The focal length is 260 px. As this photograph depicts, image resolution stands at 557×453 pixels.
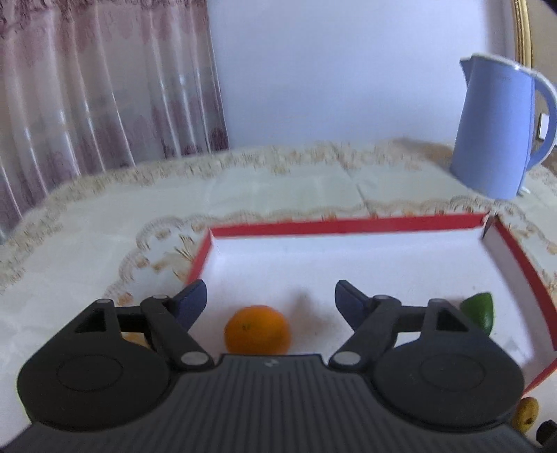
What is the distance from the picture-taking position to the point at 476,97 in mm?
277

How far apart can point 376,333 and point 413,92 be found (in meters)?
1.002

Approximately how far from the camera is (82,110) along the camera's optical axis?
612 mm

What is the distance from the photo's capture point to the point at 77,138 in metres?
0.607

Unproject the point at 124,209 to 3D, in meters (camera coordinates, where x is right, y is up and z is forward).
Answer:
(-0.227, 0.017, 0.356)

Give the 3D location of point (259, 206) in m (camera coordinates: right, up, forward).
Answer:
(-0.016, 0.018, 0.329)

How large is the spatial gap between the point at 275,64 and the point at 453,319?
107.3 centimetres

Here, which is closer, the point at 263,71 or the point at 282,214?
the point at 282,214

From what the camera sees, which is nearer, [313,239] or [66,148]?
[313,239]

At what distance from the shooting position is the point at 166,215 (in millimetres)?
332

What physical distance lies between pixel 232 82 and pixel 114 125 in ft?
1.842

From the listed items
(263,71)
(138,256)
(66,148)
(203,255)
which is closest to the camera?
(203,255)

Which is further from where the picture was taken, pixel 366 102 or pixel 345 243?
pixel 366 102

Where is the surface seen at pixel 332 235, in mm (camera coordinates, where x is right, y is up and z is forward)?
(58, -13, 241)

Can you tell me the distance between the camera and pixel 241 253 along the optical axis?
25.1 centimetres

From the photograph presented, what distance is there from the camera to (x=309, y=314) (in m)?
0.193

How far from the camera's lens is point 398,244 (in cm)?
23.7

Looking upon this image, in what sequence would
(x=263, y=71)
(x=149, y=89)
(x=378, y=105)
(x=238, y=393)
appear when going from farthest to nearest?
(x=263, y=71), (x=378, y=105), (x=149, y=89), (x=238, y=393)

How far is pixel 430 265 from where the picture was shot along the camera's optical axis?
215 mm

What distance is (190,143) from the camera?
1077 millimetres

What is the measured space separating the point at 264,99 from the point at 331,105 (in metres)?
0.288

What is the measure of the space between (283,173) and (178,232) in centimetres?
18.8

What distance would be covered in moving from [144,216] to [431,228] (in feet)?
1.172
